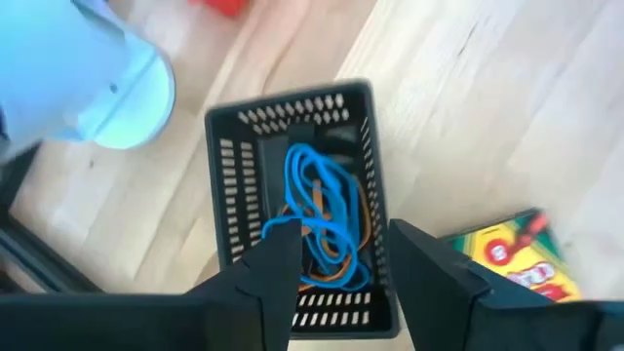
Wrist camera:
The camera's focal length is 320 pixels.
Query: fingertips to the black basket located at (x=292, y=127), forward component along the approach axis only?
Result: 129 mm.
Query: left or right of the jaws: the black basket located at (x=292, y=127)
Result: Left.
